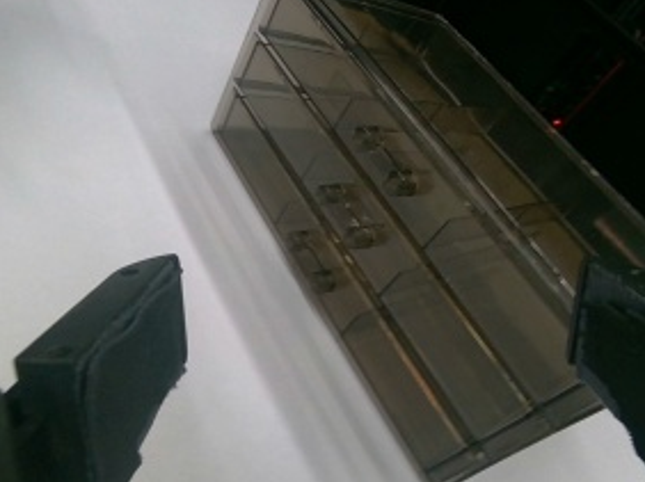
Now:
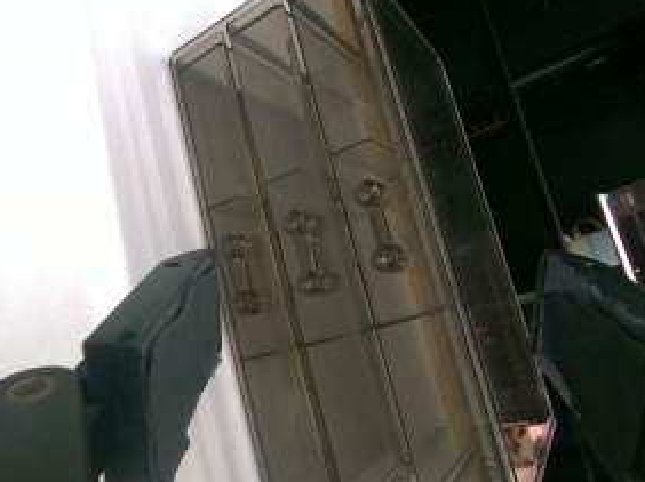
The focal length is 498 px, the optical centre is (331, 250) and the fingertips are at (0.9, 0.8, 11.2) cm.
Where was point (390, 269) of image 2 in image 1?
[407, 191]
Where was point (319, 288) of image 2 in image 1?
[362, 239]
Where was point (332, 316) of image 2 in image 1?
[391, 263]
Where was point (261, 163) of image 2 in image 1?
[293, 166]
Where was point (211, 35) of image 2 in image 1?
[229, 92]
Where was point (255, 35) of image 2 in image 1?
[254, 75]
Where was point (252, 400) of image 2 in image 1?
[363, 368]
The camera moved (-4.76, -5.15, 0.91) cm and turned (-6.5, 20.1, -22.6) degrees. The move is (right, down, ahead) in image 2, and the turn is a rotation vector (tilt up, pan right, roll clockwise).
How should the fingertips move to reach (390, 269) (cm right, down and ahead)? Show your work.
Same point in image 1: (407, 191)
Lens distortion: small
With the camera's turn undone = (407, 191) rotated by (6.5, -20.1, 22.6) degrees = (263, 134)
Disparity in y = 134 - 269 = -135 px
Pixels from centre = 134 - 250 = -116 px
Depth = (focal length * move down - pixels from centre * move ahead) / disparity = (498 * (-5.15) - (-116) * 0.91) / (-135) = (-2564.7 - (-105.56)) / (-135) = -2459.14 / (-135) = 18.2 cm
Right of the camera = (x - centre x) * depth / focal length = (390 - 331) * 18.2 / 498 = 2.2 cm
Down from the camera = (y - centre y) * depth / focal length = (269 - 250) * 18.2 / 498 = 0.7 cm
Offset = (right, down, depth) - fingertips = (2.2, 0.7, 18.2) - (0.9, 0.8, 11.2) = (1.3, -0.1, 7.0) cm
If I closed now, would that point be between the fingertips? no
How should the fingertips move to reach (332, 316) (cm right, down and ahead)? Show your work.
Same point in image 1: (391, 263)
Lens distortion: small
With the camera's turn undone = (391, 263) rotated by (6.5, -20.1, 22.6) degrees = (220, 195)
Disparity in y = 195 - 316 = -121 px
Pixels from centre = 195 - 250 = -55 px
Depth = (focal length * move down - pixels from centre * move ahead) / disparity = (498 * (-5.15) - (-55) * 0.91) / (-121) = (-2564.7 - (-50.05)) / (-121) = -2514.65 / (-121) = 20.8 cm
Right of the camera = (x - centre x) * depth / focal length = (332 - 331) * 20.8 / 498 = 0.0 cm
Down from the camera = (y - centre y) * depth / focal length = (316 - 250) * 20.8 / 498 = 2.8 cm
Offset = (right, down, depth) - fingertips = (0.0, 2.8, 20.8) - (0.9, 0.8, 11.2) = (-0.9, 2.0, 9.6) cm
If I closed now, would that point be between the fingertips? no
